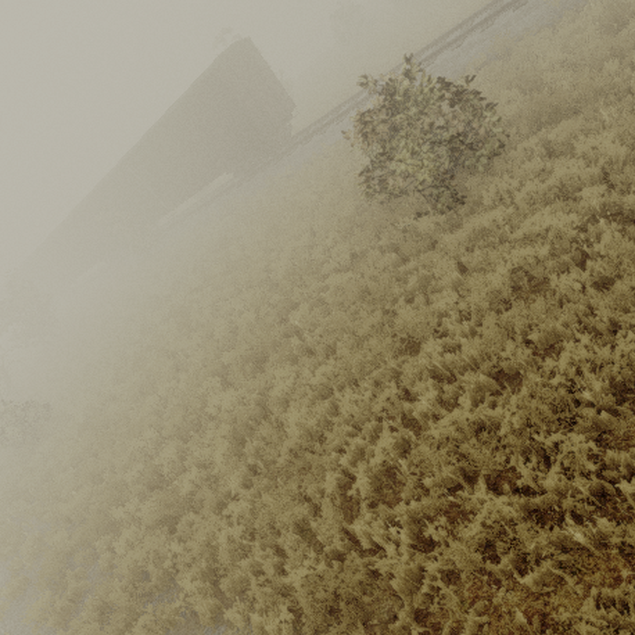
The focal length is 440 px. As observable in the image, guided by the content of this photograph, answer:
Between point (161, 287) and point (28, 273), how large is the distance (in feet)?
93.0

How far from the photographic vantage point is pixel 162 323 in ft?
53.2

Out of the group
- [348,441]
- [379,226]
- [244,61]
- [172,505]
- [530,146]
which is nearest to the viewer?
[348,441]

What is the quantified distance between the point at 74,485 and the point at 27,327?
23.4m

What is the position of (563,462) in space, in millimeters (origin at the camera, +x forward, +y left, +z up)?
(4507, -2430, -1446)

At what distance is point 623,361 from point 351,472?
338 cm

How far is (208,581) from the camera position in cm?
641

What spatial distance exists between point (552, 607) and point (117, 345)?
1793 centimetres

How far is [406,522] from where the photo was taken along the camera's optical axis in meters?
5.15

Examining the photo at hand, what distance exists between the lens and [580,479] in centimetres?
436

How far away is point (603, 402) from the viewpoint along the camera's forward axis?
15.8 feet

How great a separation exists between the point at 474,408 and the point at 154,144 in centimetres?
2330

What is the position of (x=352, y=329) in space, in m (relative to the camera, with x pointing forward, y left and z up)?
(8.66, -0.66, -0.24)

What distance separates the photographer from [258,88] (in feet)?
69.3

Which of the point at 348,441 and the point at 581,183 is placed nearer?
the point at 348,441

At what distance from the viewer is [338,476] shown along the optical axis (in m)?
6.30

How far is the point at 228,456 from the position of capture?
802 centimetres

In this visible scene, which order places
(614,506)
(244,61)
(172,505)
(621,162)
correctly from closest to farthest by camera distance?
(614,506) → (621,162) → (172,505) → (244,61)

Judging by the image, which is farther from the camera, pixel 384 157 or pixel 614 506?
pixel 384 157

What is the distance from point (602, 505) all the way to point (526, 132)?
7.90 m

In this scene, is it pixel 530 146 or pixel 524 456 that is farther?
pixel 530 146

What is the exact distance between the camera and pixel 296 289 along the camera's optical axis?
1089 centimetres
